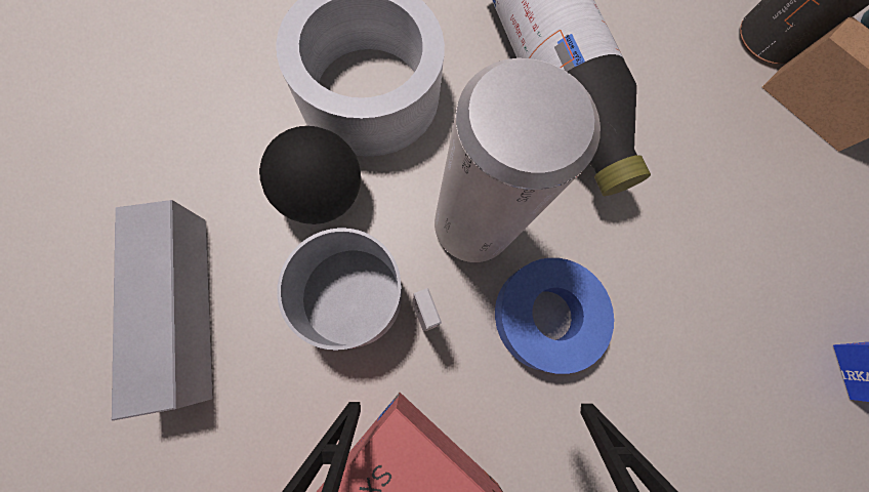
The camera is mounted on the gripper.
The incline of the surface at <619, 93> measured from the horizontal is 25°.
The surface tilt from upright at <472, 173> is 0°.
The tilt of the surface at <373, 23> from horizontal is 90°.
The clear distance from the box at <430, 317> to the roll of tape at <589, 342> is 3.9cm.
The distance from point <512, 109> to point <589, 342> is 15.8cm.
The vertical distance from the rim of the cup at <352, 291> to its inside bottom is 4.3cm.
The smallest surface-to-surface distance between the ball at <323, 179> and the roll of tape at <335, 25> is 0.5cm.
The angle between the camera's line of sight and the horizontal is 75°.
